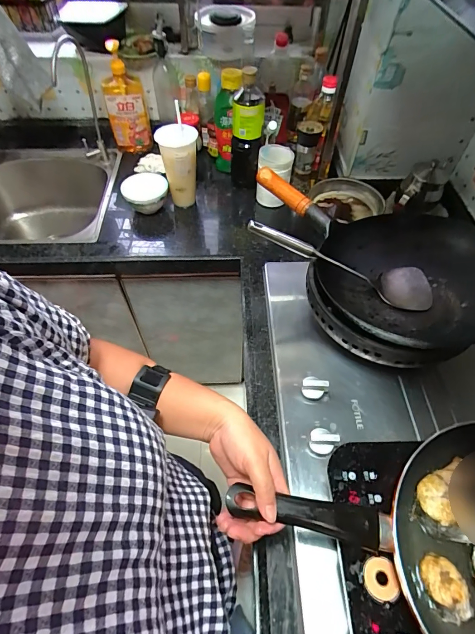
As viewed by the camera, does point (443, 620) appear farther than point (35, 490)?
Yes

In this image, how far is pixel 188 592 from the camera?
30.1 centimetres

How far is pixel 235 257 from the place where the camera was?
2.673ft

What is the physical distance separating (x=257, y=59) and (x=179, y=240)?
56.5cm

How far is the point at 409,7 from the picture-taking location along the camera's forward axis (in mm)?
631

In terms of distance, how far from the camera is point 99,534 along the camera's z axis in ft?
0.70

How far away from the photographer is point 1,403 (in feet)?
0.67

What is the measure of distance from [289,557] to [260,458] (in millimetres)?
228

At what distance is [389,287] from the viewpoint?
2.195 ft

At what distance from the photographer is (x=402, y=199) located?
0.83m

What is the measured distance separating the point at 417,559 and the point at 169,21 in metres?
1.26

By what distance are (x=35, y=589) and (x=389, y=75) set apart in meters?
0.94

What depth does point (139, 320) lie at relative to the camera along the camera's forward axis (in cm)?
107.3

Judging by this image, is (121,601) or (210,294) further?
(210,294)

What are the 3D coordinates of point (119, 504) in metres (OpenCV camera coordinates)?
(-0.075, 0.120, 0.229)

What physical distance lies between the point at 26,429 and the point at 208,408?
22.3 cm

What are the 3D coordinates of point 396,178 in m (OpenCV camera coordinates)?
(0.410, -0.355, 0.921)

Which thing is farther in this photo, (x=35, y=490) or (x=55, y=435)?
(x=55, y=435)

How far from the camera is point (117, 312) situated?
100.4cm

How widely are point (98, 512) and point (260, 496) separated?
0.592ft

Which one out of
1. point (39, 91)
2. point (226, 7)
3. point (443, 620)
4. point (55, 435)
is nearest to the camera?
point (55, 435)

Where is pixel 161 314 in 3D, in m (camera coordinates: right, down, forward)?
(-0.223, -0.009, 1.046)

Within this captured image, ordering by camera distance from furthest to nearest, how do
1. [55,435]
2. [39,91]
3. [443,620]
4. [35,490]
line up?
[39,91]
[443,620]
[55,435]
[35,490]
